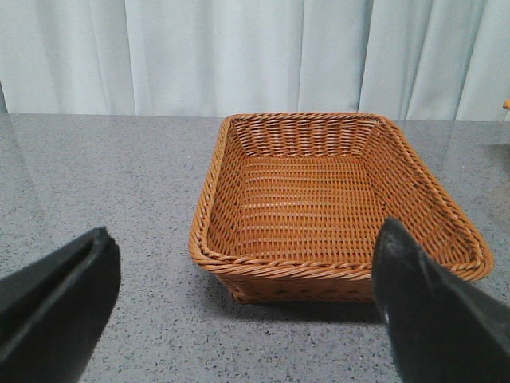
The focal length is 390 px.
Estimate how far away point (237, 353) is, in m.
0.303
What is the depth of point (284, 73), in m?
0.724
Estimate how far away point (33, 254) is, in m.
0.404
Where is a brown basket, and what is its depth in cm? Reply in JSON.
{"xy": [304, 187], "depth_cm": 50.9}
